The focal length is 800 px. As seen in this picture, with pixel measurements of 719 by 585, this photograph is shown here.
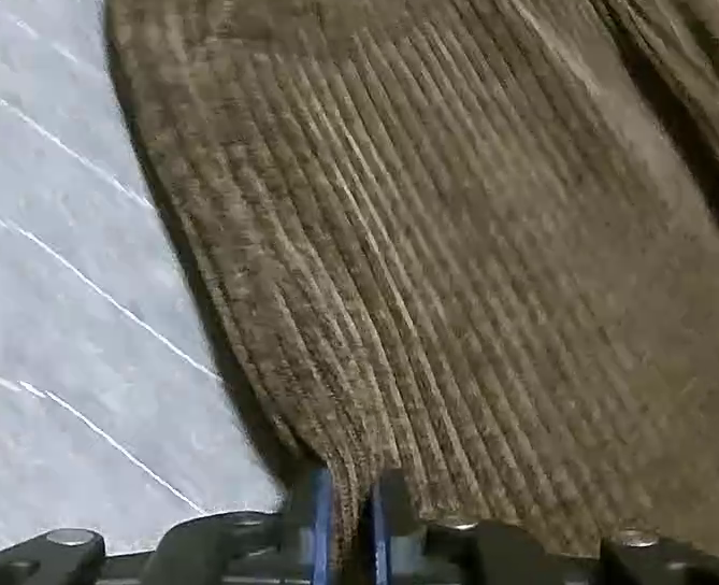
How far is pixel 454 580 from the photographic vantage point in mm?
92

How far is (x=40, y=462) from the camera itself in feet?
0.633

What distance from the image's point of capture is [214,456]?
0.650 feet

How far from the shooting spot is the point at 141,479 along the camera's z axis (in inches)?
7.71

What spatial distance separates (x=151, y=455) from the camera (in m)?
0.199
